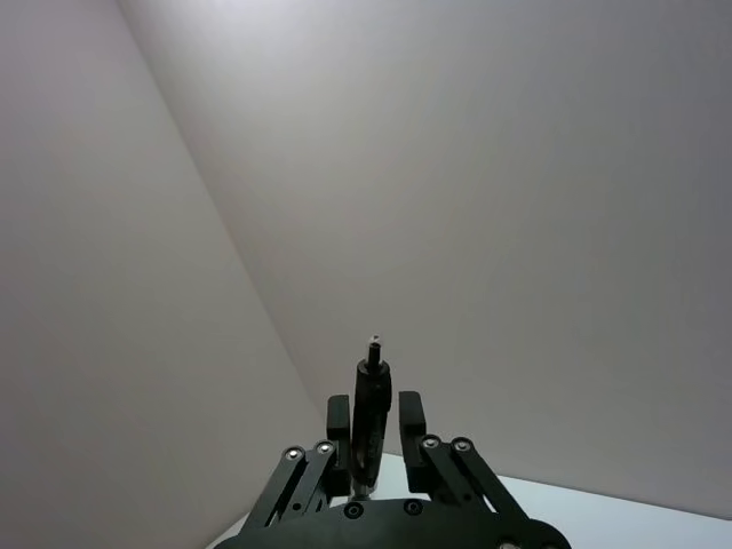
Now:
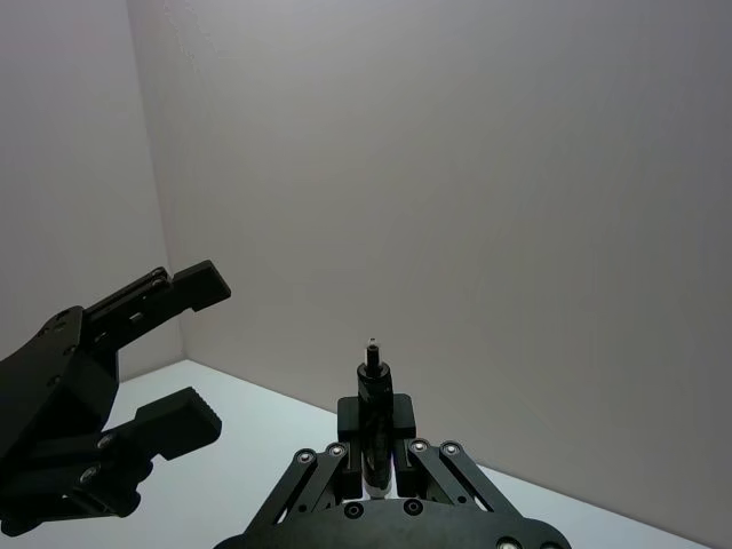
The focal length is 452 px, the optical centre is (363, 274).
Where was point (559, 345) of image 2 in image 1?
[706, 376]
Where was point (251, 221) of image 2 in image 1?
[349, 315]
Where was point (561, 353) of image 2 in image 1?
[711, 384]
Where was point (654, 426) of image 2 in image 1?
out of view
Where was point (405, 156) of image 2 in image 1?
[471, 227]
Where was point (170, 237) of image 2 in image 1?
[285, 342]
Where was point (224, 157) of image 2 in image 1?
[308, 265]
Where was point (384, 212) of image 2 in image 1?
[470, 281]
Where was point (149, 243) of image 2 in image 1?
[269, 356]
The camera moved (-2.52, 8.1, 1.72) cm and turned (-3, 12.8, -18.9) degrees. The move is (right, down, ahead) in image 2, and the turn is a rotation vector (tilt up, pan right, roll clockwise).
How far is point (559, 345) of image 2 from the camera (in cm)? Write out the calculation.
Same point in image 1: (706, 376)
Lens distortion: small
Without the rotation = (706, 376) rotated by (3, -12.8, 18.9) degrees = (527, 418)
Disparity in y = 418 - 345 = 73 px
Pixels from centre = 418 - 274 = 144 px
Depth = (focal length * move down - pixels from centre * move ahead) / disparity = (452 * 8.1 - 144 * 1.72) / 73 = (3661.2 - 247.68) / 73 = 3413.52 / 73 = 46.8 cm
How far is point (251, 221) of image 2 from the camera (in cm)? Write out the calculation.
Same point in image 1: (349, 315)
Lens distortion: small
Without the rotation = (349, 315) rotated by (3, -12.8, 18.9) degrees = (238, 269)
Disparity in y = 269 - 221 = 48 px
Pixels from centre = 269 - 274 = -5 px
Depth = (focal length * move down - pixels from centre * move ahead) / disparity = (452 * 8.1 - (-5) * 1.72) / 48 = (3661.2 - (-8.6)) / 48 = 3669.8 / 48 = 76.5 cm
